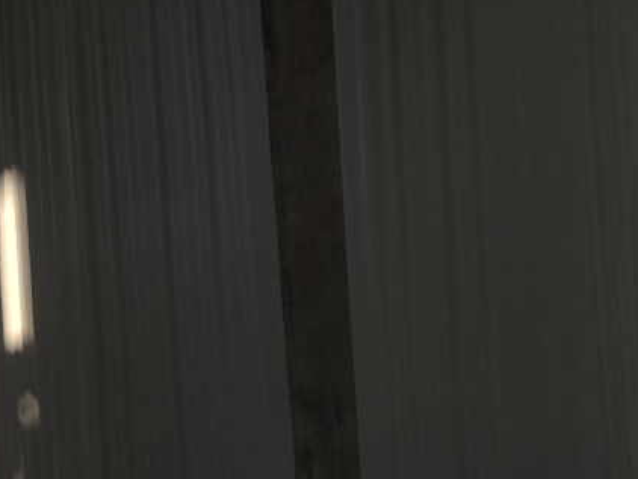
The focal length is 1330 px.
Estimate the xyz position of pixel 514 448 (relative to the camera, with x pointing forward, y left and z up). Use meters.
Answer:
(9.82, -1.47, -1.56)

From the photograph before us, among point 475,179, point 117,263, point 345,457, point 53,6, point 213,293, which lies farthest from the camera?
point 53,6

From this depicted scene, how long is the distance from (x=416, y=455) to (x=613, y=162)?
293cm

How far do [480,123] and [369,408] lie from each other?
2.56 m

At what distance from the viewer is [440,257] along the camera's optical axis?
10369 mm

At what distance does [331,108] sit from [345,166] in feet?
2.25

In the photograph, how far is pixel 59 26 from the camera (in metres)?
14.7

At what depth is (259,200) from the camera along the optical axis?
1217cm

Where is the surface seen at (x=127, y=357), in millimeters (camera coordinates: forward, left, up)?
(13696, 1922, -1208)

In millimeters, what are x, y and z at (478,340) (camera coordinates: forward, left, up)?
(10039, -1213, -769)

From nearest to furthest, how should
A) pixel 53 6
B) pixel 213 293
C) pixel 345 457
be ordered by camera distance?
pixel 345 457 < pixel 213 293 < pixel 53 6

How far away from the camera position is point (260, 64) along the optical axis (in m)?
12.2

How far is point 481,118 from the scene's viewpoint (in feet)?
33.6

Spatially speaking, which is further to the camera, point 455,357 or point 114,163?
point 114,163

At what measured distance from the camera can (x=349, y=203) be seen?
1123cm

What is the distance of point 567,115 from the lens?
9.56 m

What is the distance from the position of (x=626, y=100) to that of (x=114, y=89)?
6.32 m

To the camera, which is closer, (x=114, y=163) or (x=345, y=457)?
(x=345, y=457)

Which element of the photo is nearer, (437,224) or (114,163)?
(437,224)

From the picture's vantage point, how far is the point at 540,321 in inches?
380

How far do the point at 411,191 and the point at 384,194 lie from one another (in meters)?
0.40

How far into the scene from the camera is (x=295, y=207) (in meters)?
12.0

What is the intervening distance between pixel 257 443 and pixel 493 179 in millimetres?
3609
